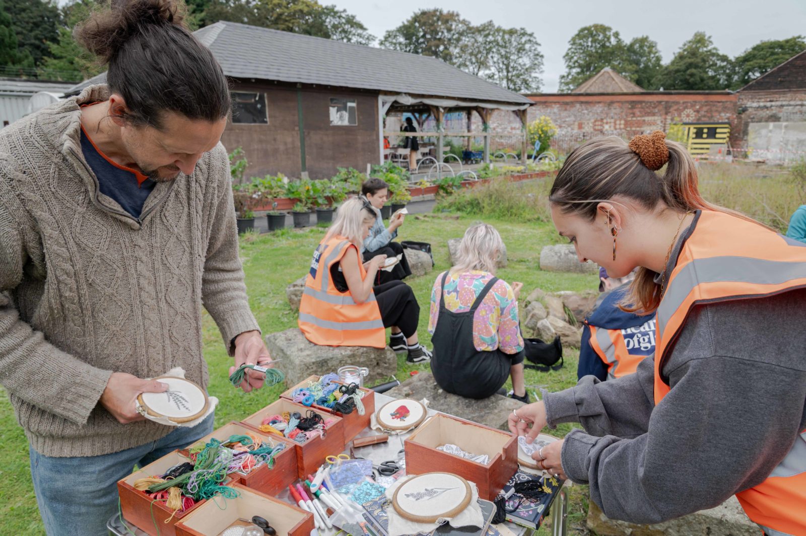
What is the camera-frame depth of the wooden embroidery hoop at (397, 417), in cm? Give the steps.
Edge pixels: (375, 415), (426, 415)
Real size parallel to the image plane ≈ 20.0 cm
Size in the image = 426 - 375 = 51 px
Focal length ≈ 480 px
Distance = focal length * real size / size in the image = 480 * 20.0 / 51 = 188.2 cm
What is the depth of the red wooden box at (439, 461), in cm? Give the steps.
Edge pixels: (406, 438), (514, 474)
Real size parallel to the image plane ≈ 36.9 cm
Size in the image = sqrt((514 - 406)^2 + (474 - 438)^2) = 114 px
Distance = focal length * real size / size in the image = 480 * 36.9 / 114 = 155.4 cm
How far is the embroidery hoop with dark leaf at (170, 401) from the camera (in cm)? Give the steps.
Edge pixels: (139, 394), (207, 406)
Real size parallel to the image plane ≈ 20.8 cm
Size in the image = sqrt((207 - 139)^2 + (406 - 394)^2) = 69 px
Distance = focal length * real size / size in the image = 480 * 20.8 / 69 = 144.7 cm
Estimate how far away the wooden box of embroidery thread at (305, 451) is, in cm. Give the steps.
Edge pixels: (279, 398), (338, 454)
Real size parallel to the image plane ≈ 28.3 cm
Size in the image = sqrt((338 - 279)^2 + (454 - 398)^2) = 81 px
Distance = focal length * real size / size in the image = 480 * 28.3 / 81 = 167.7 cm
